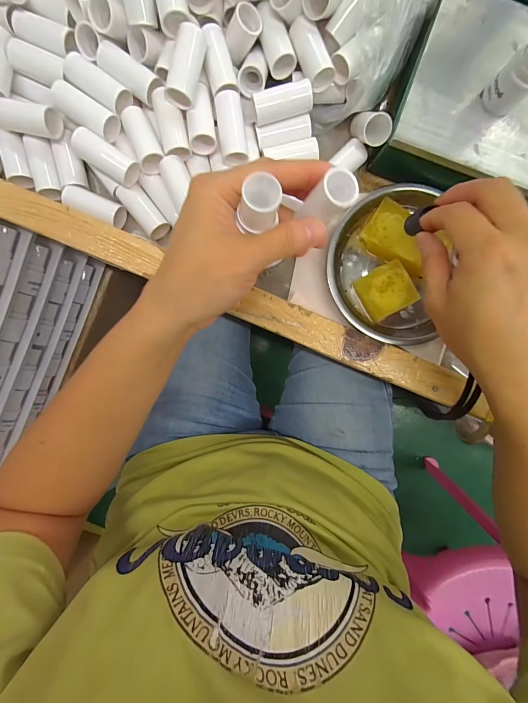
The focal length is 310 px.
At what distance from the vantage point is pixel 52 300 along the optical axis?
0.400 meters

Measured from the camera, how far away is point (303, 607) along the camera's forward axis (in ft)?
0.659

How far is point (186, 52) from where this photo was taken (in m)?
0.221

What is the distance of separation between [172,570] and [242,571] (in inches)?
1.85

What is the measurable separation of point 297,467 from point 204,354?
197 mm

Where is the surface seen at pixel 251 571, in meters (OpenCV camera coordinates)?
(-0.009, 0.150, 0.212)

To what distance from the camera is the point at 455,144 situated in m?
0.229

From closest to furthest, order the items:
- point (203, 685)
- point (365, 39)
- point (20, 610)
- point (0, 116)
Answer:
point (203, 685), point (20, 610), point (365, 39), point (0, 116)

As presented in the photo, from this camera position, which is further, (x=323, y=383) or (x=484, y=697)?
(x=323, y=383)

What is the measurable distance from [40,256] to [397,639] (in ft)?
1.528

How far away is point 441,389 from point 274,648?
219 mm

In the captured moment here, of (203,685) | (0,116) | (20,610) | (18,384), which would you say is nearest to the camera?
(203,685)

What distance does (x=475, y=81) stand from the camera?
0.755 ft

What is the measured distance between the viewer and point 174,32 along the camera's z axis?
0.224 m

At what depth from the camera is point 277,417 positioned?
1.470 ft

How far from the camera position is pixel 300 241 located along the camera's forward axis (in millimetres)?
187

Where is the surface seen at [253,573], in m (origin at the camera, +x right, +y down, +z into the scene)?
(-0.007, 0.151, 0.212)

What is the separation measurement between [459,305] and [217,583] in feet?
0.765

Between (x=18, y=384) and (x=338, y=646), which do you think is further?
(x=18, y=384)

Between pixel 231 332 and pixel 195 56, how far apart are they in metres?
0.310

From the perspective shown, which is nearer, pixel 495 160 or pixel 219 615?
pixel 219 615

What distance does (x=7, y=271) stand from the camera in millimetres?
313

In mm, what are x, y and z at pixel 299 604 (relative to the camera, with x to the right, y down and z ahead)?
(23, 164, 202)
